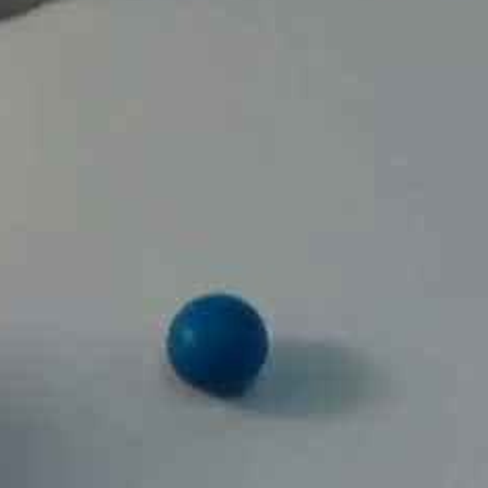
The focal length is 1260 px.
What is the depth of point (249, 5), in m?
0.734
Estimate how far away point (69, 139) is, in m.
0.661
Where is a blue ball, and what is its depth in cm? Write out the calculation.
Pixel: (218, 331)
Edge pixels: (195, 387), (239, 298)
Span in the image = sqrt((239 - 195)^2 + (387 - 298)^2) = 99 px
True span: about 4.1 cm
Depth = focal length * true span / span in the image = 1260 * 4.1 / 99 = 52.2 cm
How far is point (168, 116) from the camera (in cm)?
67.0
